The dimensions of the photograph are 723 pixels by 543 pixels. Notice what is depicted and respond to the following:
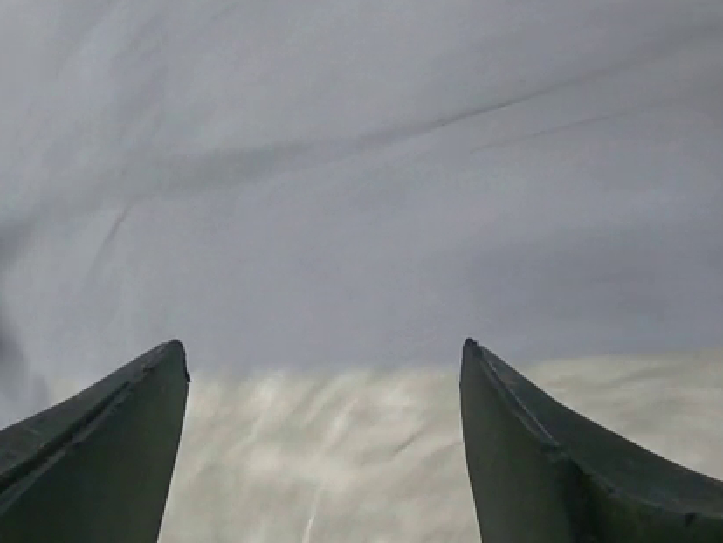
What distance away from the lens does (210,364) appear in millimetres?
308

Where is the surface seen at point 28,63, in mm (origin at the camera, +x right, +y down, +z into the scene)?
(-141, -88, 286)

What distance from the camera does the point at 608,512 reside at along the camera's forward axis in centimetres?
6.4

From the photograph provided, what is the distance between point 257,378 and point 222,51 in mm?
141

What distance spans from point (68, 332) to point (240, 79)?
0.481 ft

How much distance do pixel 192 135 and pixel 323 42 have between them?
6.6 cm

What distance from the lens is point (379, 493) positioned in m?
0.313

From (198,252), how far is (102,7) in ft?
0.346

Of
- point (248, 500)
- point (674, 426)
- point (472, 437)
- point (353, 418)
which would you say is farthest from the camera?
point (248, 500)

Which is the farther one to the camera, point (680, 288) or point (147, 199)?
point (147, 199)

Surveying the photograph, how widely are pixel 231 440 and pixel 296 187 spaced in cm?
12.8

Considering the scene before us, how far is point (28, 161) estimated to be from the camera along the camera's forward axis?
29.8 centimetres

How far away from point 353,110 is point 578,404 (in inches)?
5.83

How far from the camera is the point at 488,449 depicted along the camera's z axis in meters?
0.117

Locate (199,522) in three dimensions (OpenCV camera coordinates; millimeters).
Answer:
(-81, 126, 341)

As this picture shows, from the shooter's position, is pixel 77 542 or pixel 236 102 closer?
pixel 77 542

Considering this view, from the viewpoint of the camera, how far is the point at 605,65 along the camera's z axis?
0.240 m

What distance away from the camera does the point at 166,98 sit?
0.276 metres

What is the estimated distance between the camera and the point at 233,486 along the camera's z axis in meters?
0.330

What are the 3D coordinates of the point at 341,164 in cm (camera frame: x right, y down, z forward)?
(-0.8, -4.2, 26.9)

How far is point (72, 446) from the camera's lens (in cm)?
8.8

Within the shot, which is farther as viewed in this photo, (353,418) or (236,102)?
(353,418)

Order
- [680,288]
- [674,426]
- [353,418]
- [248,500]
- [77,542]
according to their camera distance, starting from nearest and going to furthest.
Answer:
[77,542] → [680,288] → [674,426] → [353,418] → [248,500]
